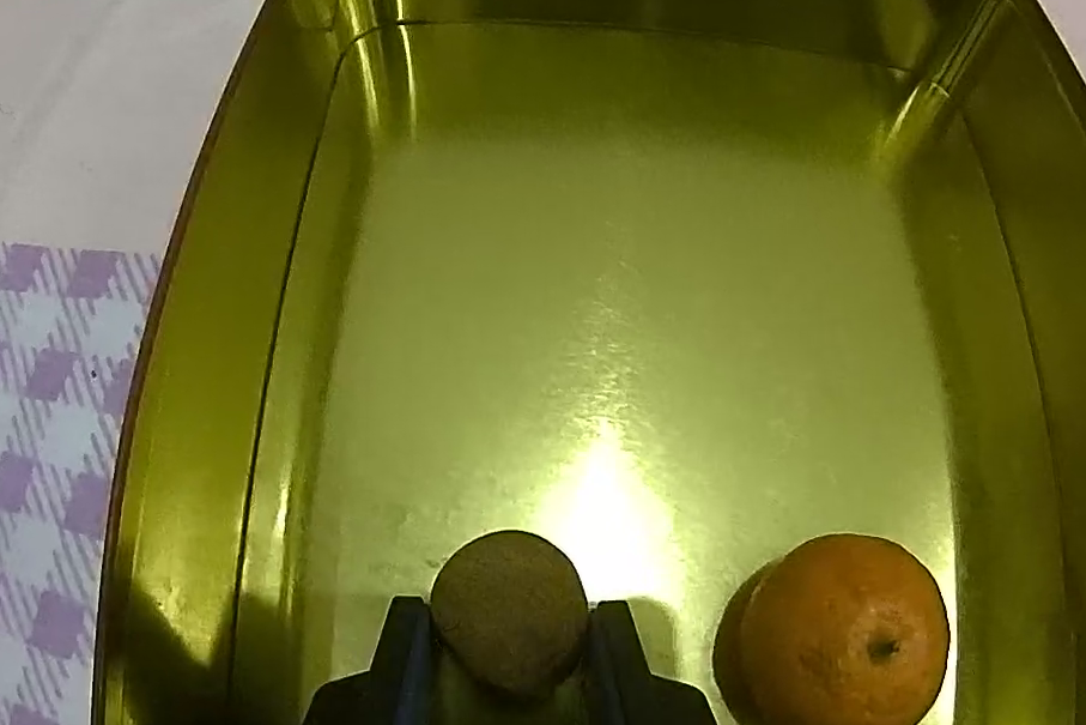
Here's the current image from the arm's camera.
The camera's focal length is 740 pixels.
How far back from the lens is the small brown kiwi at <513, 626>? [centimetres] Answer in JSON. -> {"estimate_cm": 11.0}
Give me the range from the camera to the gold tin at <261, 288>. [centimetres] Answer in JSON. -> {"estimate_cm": 13.5}
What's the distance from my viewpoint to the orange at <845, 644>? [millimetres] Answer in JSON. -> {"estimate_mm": 100}
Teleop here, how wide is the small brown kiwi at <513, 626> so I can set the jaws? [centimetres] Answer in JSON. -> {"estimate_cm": 2.6}
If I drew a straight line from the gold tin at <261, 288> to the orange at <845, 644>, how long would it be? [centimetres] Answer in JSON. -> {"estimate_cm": 12.0}
